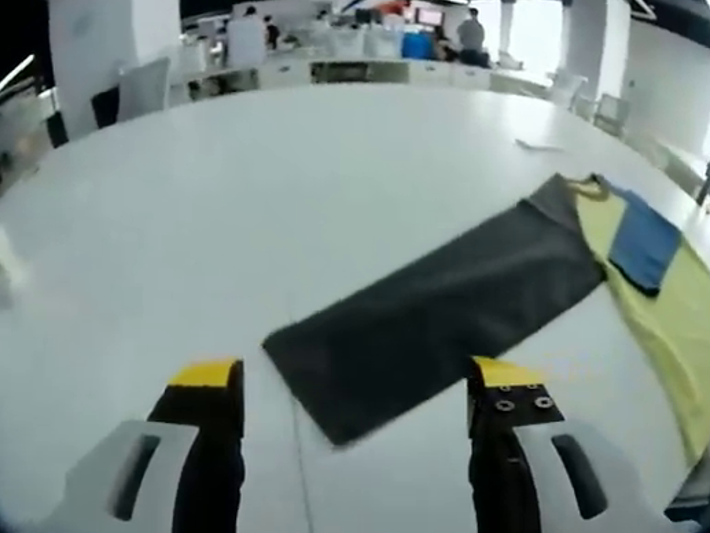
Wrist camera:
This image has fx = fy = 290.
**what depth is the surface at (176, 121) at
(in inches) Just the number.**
24.1

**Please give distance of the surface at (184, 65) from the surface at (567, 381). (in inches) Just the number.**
104.4

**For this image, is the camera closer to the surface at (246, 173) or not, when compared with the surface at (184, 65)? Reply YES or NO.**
YES

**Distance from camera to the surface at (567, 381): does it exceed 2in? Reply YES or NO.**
YES

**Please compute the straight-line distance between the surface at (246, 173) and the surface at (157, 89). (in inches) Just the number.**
37.0

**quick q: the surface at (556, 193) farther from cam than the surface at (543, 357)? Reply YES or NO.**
YES

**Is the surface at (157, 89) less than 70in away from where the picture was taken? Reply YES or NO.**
YES

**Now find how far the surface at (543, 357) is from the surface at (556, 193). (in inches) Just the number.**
11.3

